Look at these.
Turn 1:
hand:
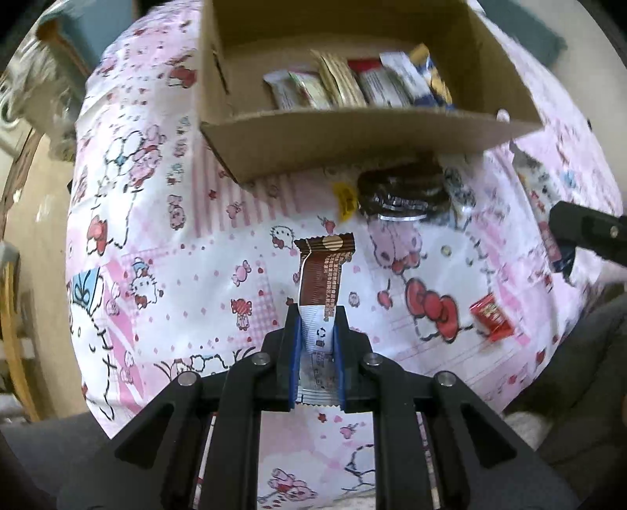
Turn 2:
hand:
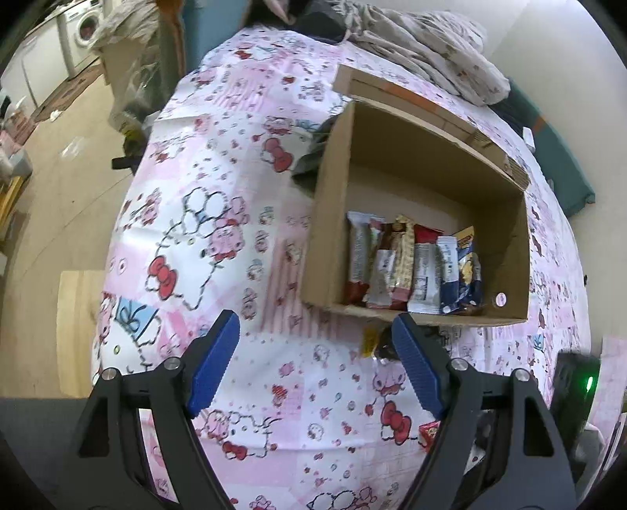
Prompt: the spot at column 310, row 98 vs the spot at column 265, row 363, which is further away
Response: Given the spot at column 310, row 98 and the spot at column 265, row 363, the farther one from the lens is the spot at column 310, row 98.

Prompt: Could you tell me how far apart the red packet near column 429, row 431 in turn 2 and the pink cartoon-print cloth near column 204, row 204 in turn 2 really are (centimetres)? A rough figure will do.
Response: The segment joining the red packet near column 429, row 431 in turn 2 and the pink cartoon-print cloth near column 204, row 204 in turn 2 has a length of 38 centimeters.

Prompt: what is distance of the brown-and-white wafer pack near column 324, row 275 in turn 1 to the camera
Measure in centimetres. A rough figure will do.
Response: From the lens, the brown-and-white wafer pack near column 324, row 275 in turn 1 is about 11 centimeters away.

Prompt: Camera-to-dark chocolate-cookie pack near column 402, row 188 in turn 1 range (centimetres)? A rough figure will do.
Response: Seen from the camera, the dark chocolate-cookie pack near column 402, row 188 in turn 1 lies at a depth of 18 centimeters.

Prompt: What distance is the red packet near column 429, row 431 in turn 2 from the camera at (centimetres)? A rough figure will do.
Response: Judging by eye, the red packet near column 429, row 431 in turn 2 is 20 centimeters from the camera.

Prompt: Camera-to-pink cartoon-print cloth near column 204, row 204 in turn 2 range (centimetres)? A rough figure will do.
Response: In camera coordinates, the pink cartoon-print cloth near column 204, row 204 in turn 2 has a depth of 25 centimeters.

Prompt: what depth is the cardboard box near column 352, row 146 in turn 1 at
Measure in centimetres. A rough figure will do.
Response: From the lens, the cardboard box near column 352, row 146 in turn 1 is about 15 centimeters away.

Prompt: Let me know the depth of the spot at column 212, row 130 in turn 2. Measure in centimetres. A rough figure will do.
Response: The picture puts the spot at column 212, row 130 in turn 2 at a depth of 29 centimeters.

